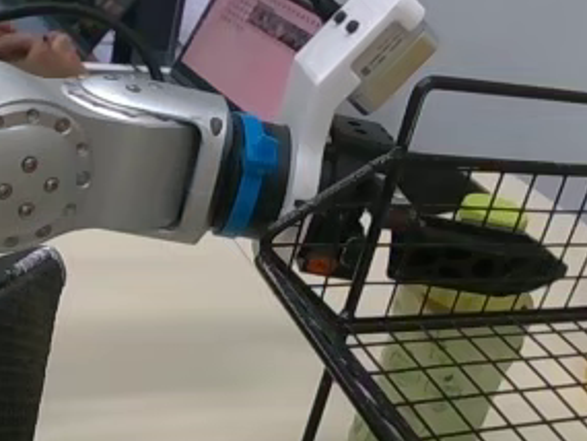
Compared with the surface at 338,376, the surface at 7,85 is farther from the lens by 7.4 centimetres.
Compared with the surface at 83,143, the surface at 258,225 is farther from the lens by 4.1 centimetres.
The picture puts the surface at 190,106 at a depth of 29.0 centimetres.
